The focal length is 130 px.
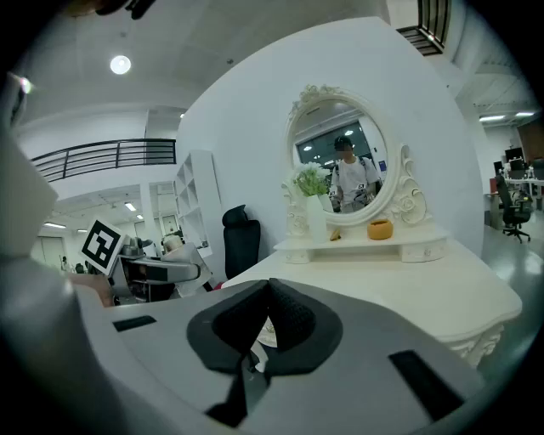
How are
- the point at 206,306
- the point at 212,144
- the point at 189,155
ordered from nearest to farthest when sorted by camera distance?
the point at 206,306, the point at 189,155, the point at 212,144

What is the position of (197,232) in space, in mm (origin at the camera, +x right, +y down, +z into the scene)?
(-1056, 235, 1664)

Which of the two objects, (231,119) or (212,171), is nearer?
(231,119)

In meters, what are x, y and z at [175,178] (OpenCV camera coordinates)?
(-1.489, -0.571, 1.666)

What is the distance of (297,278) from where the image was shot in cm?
47.3

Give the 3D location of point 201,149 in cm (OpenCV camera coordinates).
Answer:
(-106.1, -99.7, 164.8)

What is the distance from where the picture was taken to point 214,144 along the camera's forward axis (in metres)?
1.35

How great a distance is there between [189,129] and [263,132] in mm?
2294

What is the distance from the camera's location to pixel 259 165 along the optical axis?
921 mm

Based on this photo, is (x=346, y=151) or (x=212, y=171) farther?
(x=212, y=171)

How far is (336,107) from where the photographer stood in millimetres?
486

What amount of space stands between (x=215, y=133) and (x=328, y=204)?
1523mm

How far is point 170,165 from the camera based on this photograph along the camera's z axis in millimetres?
2871

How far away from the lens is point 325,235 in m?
0.53

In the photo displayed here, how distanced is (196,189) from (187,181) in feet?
0.99

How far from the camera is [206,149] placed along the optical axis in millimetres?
1505

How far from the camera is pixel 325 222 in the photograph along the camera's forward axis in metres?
0.57

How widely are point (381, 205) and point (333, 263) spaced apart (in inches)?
12.27

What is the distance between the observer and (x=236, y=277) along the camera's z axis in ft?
1.94

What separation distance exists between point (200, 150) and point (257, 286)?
166.2 cm

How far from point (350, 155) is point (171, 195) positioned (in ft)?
13.94

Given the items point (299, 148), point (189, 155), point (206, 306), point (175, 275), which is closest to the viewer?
point (206, 306)

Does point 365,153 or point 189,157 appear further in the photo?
point 189,157
